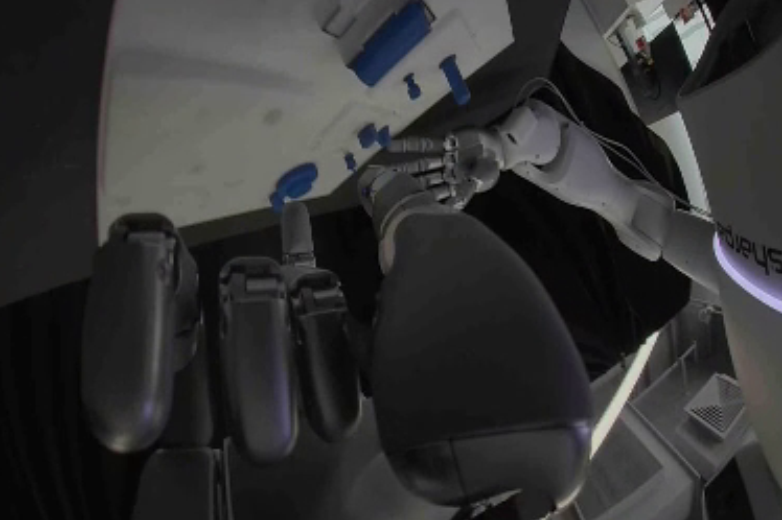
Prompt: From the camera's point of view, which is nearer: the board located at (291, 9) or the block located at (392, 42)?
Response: board

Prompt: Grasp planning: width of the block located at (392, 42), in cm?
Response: 2.5

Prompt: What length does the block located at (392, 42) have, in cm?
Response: 6.1

